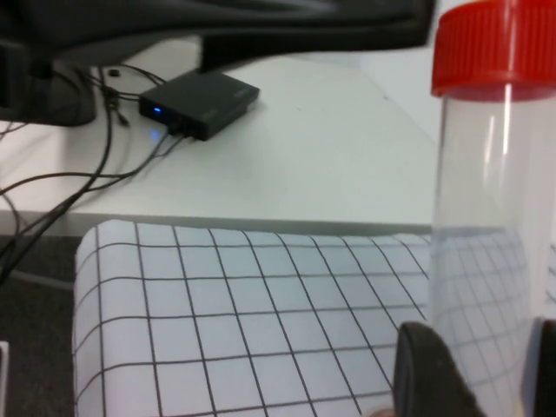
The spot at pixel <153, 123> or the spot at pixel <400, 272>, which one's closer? spot at pixel <400, 272>
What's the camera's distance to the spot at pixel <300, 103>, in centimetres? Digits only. 80.6
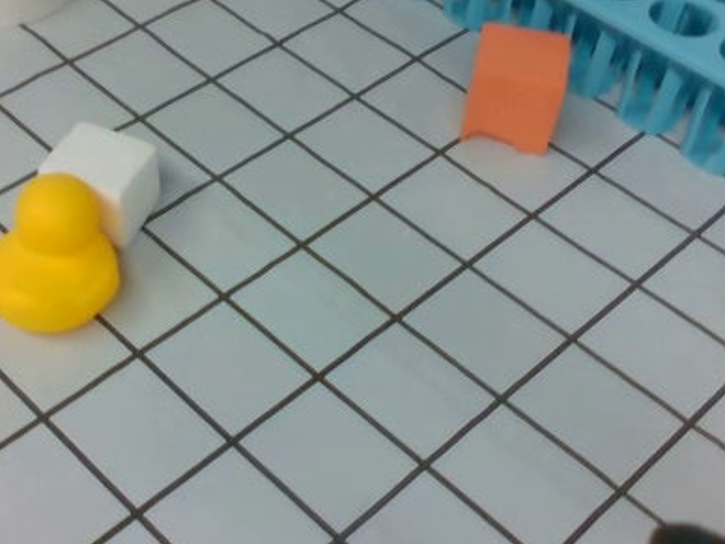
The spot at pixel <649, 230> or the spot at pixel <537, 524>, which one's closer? spot at pixel <537, 524>
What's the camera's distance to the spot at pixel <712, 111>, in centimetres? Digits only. 46.9
